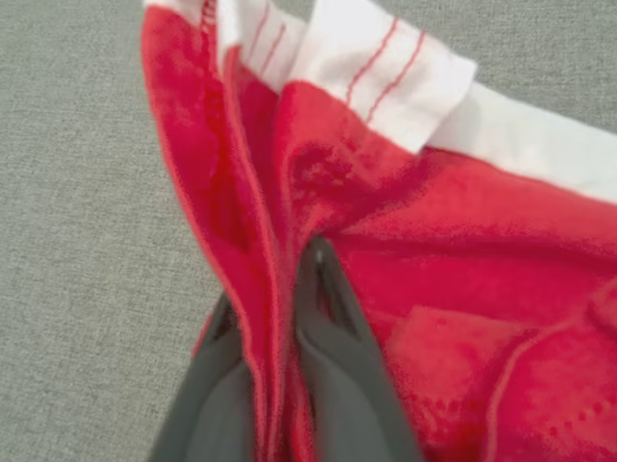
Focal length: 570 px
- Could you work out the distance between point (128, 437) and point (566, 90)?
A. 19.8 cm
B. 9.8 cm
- A. 19.8 cm
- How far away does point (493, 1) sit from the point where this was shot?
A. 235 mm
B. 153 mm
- A. 235 mm
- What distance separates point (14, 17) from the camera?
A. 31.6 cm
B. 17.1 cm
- A. 31.6 cm
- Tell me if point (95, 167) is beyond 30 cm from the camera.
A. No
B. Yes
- A. No
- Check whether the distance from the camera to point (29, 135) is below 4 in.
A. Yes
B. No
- B. No
